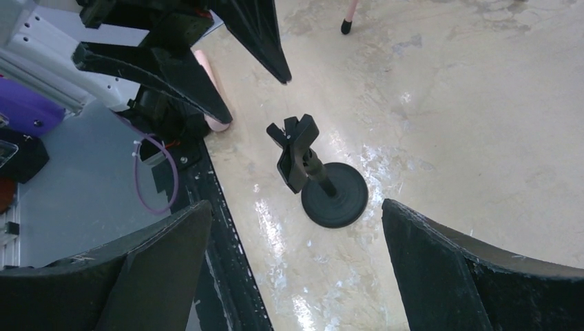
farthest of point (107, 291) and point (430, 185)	point (430, 185)
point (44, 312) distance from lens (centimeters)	5.4
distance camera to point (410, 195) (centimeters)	46.0
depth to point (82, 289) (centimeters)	6.1
